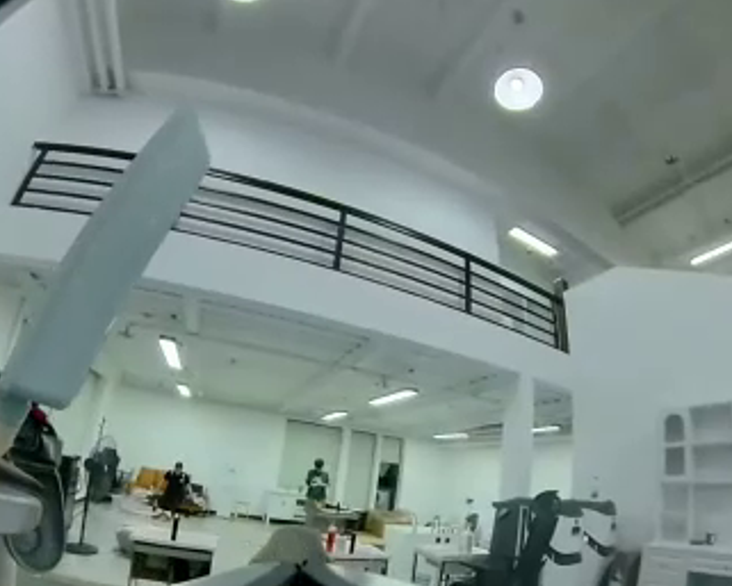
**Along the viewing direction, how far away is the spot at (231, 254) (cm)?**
Approximately 269.2cm.

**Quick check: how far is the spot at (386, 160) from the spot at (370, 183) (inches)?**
approx 22.5in

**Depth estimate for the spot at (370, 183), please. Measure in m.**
Depth: 4.194m.

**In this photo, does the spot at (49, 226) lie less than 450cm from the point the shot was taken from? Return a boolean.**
True

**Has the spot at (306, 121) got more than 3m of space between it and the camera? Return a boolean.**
True

